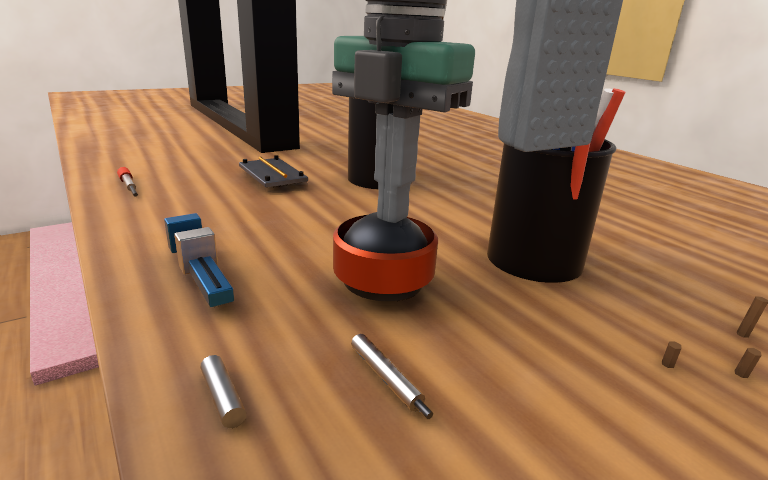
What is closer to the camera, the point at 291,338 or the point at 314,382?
the point at 314,382

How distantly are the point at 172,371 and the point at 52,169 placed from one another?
2.427 m

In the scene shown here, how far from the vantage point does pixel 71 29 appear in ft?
6.985

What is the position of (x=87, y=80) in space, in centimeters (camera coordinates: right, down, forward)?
(-137.0, -73.7, 223.1)

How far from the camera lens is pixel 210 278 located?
43.7 cm

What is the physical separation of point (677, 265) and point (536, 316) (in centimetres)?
23.2

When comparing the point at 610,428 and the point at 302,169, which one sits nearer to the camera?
the point at 610,428

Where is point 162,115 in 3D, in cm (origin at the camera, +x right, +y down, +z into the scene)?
(-54.3, -30.5, 118.4)

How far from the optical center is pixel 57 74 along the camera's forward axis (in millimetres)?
2162

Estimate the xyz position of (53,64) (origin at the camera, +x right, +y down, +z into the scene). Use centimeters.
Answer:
(-146.5, -77.8, 214.1)

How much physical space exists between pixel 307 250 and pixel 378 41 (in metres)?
0.263

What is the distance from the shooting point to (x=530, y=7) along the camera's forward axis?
10.5 centimetres

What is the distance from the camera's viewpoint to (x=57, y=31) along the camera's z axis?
210.5cm

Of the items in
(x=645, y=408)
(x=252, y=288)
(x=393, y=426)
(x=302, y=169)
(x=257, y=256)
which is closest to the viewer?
(x=393, y=426)

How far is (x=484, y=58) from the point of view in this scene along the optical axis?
2.481 meters

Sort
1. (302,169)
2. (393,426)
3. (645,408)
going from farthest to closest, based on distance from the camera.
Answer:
1. (302,169)
2. (645,408)
3. (393,426)

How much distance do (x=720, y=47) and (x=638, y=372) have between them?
5.587ft

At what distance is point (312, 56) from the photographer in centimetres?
277.4

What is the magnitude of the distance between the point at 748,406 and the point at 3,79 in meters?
2.679

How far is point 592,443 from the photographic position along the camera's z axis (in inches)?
12.49

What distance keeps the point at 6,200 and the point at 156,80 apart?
34.69 inches

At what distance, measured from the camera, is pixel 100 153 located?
34.09 inches

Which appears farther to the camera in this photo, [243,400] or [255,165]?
[255,165]
